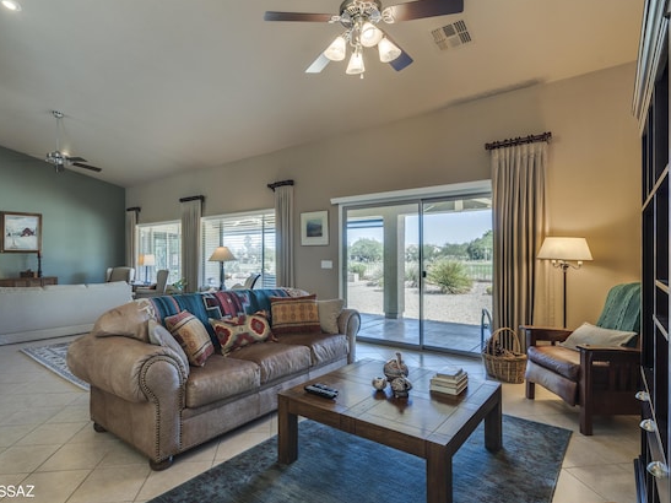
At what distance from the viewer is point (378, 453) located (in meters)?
2.37

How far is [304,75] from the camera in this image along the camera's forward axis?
169 inches

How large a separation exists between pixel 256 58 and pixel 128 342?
3.22 m

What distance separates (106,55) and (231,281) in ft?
14.5

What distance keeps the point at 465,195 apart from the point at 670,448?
13.0ft

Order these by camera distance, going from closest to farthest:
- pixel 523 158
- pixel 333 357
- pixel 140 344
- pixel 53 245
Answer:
pixel 140 344
pixel 333 357
pixel 523 158
pixel 53 245

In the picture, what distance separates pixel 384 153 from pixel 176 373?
4.02 meters

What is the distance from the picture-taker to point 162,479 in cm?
207

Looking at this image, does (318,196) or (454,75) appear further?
(318,196)

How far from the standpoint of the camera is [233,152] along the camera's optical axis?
6660 mm

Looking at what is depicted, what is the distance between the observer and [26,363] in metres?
4.27

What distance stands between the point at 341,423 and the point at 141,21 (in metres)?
4.07

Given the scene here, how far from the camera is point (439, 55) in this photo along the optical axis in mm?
3792

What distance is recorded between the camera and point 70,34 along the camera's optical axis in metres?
3.93

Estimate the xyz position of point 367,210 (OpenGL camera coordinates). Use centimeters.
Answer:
(45, 60, -545)

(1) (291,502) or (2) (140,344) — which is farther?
(2) (140,344)

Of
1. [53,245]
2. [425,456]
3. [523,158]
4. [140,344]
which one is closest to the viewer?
[425,456]

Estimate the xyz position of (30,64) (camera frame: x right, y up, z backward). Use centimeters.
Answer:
(-386, 236, -457)

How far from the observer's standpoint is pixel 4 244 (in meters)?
7.66

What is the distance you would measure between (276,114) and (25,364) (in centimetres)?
441

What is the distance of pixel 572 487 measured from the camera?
2073mm

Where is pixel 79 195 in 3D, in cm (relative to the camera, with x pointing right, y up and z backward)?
(-622, 135, -881)

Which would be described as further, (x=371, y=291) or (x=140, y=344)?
(x=371, y=291)
